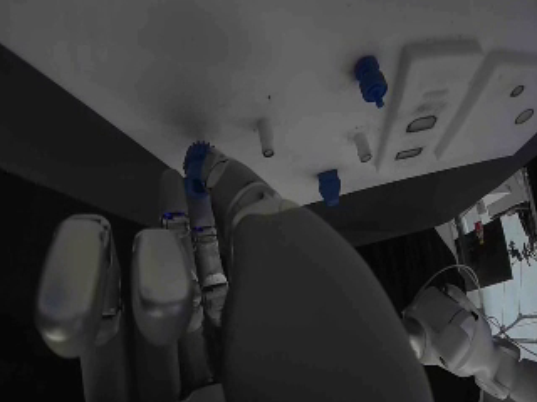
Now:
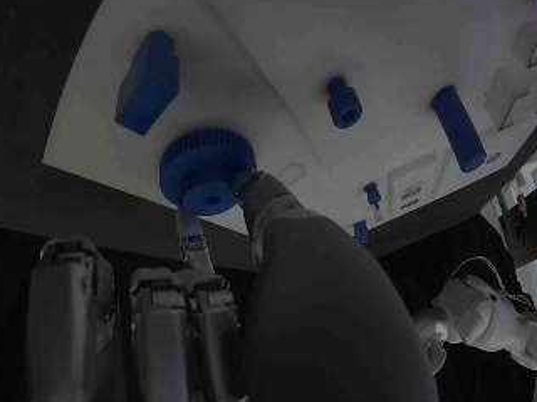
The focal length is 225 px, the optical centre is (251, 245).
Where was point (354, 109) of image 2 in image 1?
moved
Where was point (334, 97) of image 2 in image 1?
moved
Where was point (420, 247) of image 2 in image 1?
[375, 253]
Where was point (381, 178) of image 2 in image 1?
[389, 54]
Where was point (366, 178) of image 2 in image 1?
[364, 34]
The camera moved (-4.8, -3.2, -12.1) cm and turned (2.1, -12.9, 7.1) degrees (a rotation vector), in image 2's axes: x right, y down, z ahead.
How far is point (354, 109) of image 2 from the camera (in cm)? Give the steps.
Match in image 1: it moved, so can't triangulate
Depth by eye ≈ 7.7 cm
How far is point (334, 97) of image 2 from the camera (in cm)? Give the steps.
Match in image 1: it moved, so can't triangulate
Depth by eye ≈ 7.9 cm
